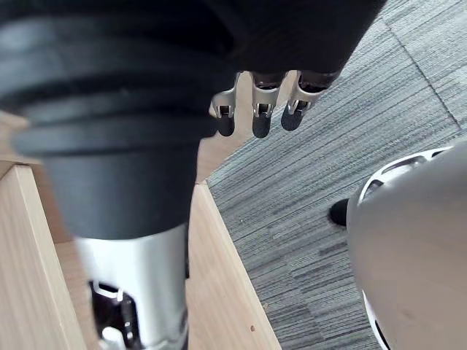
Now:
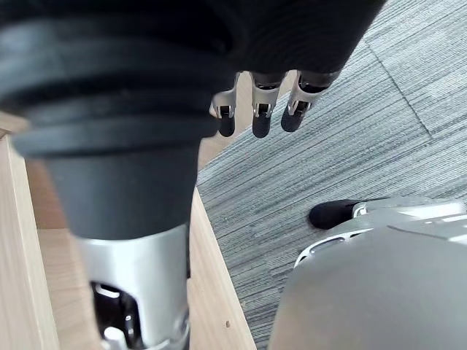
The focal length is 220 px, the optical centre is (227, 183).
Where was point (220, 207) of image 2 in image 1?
[234, 209]
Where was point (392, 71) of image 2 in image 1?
[417, 57]
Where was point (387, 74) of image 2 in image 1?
[410, 60]
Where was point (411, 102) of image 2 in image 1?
[437, 90]
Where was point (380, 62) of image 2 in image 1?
[403, 46]
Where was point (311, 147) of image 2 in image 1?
[329, 143]
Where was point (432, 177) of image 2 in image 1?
hidden
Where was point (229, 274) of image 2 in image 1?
[249, 276]
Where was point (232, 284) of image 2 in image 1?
[252, 286]
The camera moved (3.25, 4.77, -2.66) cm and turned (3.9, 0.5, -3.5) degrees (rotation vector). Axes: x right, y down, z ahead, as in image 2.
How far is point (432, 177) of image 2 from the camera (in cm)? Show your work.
Match in image 1: hidden, so can't triangulate
Estimated depth ≈ 48.0 cm
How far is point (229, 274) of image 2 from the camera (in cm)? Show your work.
Match in image 1: (249, 276)
Lens distortion: small
With the camera's turn undone = (249, 276) rotated by (-3.9, -0.5, 3.5) degrees = (241, 295)
Disparity in y = 295 − 274 = 21 px
Pixels from centre = 295 − 183 = 112 px
Depth = (focal length × move down − pixels from centre × move ahead) ÷ disparity = (220 × 4.77 − 112 × (-2.66)) ÷ 21 = (1049.4 − (-297.92)) ÷ 21 = 1347.32 ÷ 21 = 64.2 cm
